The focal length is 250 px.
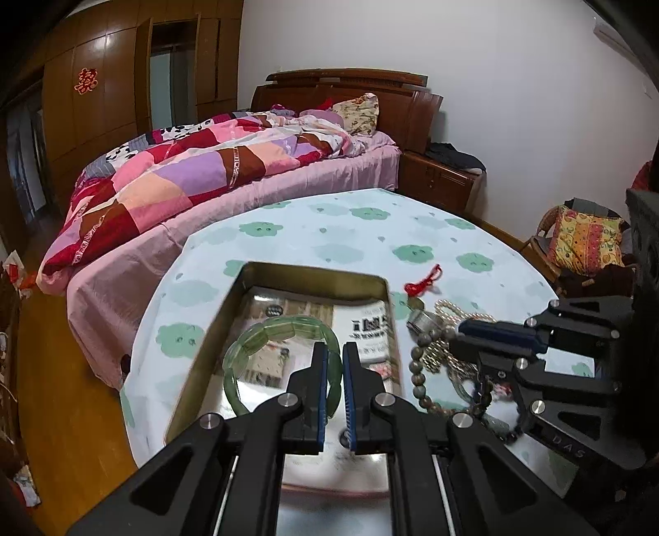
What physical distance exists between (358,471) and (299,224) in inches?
13.47

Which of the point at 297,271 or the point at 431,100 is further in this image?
the point at 431,100

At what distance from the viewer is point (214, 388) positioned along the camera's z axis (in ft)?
0.601

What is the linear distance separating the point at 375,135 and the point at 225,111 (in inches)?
95.21

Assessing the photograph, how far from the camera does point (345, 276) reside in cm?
25.6

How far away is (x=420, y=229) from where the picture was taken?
1.350ft

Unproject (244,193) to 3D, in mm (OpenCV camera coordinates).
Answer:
(-321, -334, 850)

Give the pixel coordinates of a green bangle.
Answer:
(272,330)

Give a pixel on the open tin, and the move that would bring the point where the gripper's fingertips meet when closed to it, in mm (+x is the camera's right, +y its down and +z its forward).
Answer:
[231,318], offset (-98, -2, 101)

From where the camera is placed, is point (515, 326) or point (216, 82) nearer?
point (515, 326)

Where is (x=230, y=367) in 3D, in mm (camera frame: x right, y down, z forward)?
(-56, 46, 128)

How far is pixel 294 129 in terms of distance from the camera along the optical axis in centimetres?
126.1

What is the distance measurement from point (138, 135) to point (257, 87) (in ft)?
4.959

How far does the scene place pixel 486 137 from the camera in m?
1.343

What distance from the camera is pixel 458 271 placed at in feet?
1.118

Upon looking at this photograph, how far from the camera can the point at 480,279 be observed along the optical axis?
1.084ft

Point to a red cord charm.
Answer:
(424, 280)

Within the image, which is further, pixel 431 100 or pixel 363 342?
pixel 431 100

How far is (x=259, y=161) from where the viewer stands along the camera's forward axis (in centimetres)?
91.4

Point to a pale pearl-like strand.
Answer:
(447,307)

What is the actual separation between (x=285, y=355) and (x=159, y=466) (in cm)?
18.0

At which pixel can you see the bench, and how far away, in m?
(371, 231), 0.395 m
